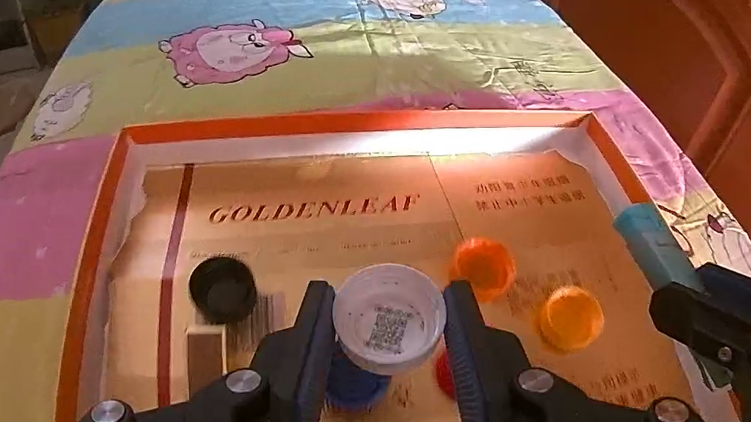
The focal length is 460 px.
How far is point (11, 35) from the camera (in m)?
1.27
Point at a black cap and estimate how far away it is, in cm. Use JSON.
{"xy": [223, 289], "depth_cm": 18.3}
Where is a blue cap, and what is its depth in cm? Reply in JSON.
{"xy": [356, 385], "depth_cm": 16.4}
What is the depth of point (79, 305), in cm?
15.7
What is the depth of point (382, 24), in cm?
41.1
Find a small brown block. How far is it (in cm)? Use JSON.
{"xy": [207, 352], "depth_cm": 15.8}
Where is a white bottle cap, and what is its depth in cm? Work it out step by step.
Pixel: (389, 322)
Opposite edges: (378, 264), (401, 372)
Apparent span = √((401 - 378)² + (372 - 264)²) = 110 px
True span ≈ 3.0 cm
Distance from the camera = focal length · true span / apparent span = 460 · 3.0 / 110 = 12.5 cm
